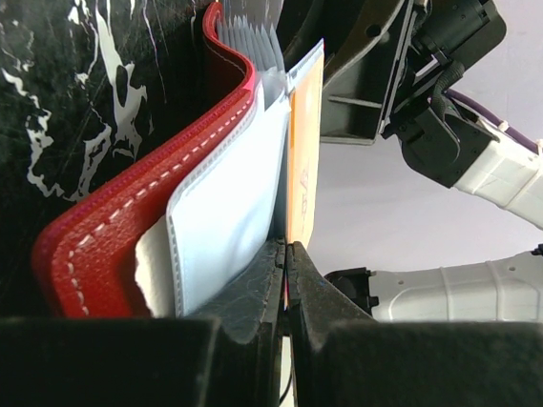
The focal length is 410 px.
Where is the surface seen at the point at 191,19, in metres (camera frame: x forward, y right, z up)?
(0.146, -0.028, 0.065)

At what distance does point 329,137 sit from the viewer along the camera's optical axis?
24.9cm

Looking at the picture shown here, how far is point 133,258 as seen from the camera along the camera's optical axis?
0.077 meters

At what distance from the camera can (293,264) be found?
4.54 inches

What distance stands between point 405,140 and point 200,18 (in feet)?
0.726

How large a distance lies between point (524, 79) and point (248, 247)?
62.2 cm

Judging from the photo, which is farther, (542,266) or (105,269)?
(542,266)

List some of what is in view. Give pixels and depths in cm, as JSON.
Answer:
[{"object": "orange card", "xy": [304, 148], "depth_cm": 14.2}]

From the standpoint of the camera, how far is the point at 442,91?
0.314 meters

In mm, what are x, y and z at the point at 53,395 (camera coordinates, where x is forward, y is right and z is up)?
(31, -16, -14)

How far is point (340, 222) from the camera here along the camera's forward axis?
782 millimetres

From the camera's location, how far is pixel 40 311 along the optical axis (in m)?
0.082

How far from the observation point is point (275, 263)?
0.379ft

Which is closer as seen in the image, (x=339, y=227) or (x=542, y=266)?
(x=542, y=266)

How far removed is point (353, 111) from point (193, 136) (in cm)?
17.2

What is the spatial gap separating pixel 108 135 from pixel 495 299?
0.445 meters

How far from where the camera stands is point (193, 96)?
0.161 meters

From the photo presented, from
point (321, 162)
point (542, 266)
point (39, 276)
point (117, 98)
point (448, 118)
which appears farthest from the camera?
point (321, 162)
